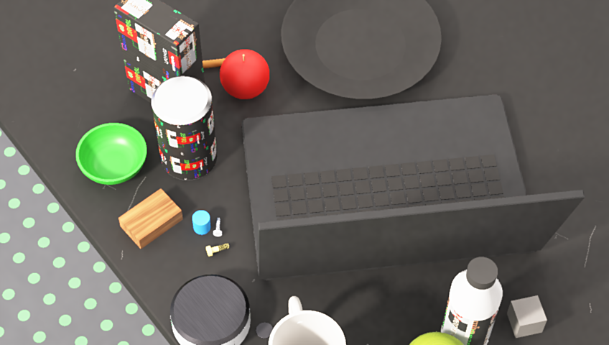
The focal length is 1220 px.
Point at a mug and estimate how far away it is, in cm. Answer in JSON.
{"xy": [306, 328], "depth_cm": 123.6}
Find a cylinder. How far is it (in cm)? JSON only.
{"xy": [201, 222], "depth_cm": 136.7}
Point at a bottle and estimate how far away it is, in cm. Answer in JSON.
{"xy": [473, 302], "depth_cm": 121.2}
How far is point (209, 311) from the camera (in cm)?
129.2
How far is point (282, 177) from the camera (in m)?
1.409
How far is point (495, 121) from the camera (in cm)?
145.5
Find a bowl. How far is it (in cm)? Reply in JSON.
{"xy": [111, 153], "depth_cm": 143.6}
